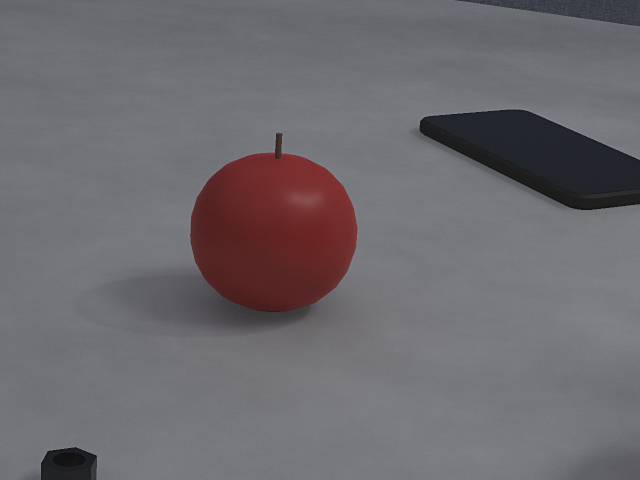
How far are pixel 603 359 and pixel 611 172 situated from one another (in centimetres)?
24.0

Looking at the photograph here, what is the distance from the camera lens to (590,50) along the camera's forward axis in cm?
123.5

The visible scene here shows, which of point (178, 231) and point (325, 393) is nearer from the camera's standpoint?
point (325, 393)

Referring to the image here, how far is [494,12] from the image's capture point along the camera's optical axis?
134.2 centimetres

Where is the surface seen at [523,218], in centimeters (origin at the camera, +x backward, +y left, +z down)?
(-86.2, -9.9, -1.0)

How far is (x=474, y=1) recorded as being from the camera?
11.533ft

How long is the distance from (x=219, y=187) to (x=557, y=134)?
1.089 ft

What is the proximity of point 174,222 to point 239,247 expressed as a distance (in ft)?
0.453

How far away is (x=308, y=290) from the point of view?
70.1 cm

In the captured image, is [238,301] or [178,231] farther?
[178,231]

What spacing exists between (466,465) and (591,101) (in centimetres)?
53.5

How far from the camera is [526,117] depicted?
1.015m

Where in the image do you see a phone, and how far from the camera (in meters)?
[542, 156], 0.939 meters

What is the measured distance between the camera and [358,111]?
1.037 metres

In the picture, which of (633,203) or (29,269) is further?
(633,203)

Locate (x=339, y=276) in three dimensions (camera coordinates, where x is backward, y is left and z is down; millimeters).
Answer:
(-710, -8, 15)

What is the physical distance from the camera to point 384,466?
0.594m

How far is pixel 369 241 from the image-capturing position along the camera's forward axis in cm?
81.4
